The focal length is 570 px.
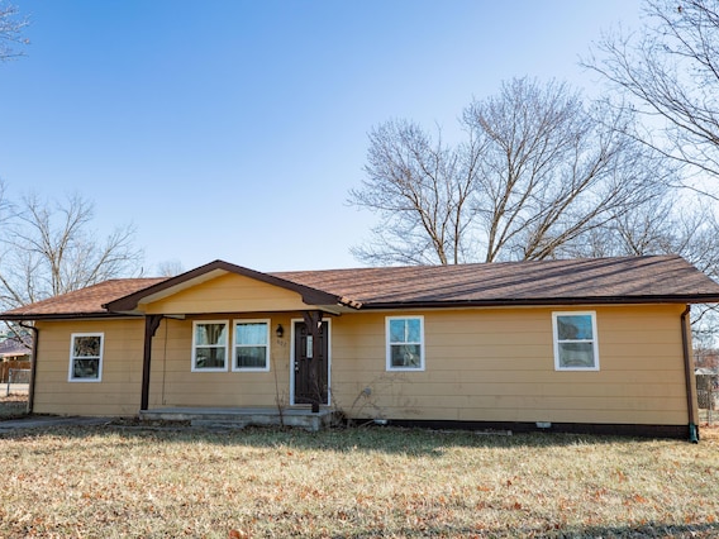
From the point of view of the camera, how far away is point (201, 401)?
1271 cm

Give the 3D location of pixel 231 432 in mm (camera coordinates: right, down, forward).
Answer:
(-2381, 3014, 10505)

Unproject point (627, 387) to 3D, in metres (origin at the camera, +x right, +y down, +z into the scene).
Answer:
(4.94, 2.19, 10.56)

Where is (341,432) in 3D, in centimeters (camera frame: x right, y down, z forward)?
(-34, 302, 1054)

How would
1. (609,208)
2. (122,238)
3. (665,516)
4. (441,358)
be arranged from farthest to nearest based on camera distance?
(122,238), (609,208), (441,358), (665,516)

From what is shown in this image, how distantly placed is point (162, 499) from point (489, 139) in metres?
20.7

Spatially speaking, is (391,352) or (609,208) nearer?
(391,352)

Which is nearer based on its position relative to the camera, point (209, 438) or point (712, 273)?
point (209, 438)

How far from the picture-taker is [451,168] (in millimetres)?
24265

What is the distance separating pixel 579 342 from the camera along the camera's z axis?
35.8 ft

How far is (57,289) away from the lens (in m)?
27.8

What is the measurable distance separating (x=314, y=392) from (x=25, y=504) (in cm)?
648

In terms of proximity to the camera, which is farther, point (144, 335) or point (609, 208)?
point (609, 208)

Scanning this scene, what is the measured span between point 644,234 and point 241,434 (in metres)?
19.5

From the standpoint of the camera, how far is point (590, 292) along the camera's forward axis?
422 inches

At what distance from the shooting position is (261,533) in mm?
4413

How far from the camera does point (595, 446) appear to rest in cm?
911

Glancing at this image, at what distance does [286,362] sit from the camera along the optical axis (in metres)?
12.4

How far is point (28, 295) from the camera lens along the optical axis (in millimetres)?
27104

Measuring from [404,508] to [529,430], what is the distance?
6518mm

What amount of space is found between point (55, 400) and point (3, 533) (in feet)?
33.8

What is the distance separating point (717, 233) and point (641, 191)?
426cm

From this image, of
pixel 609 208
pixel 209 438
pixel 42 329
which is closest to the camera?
pixel 209 438
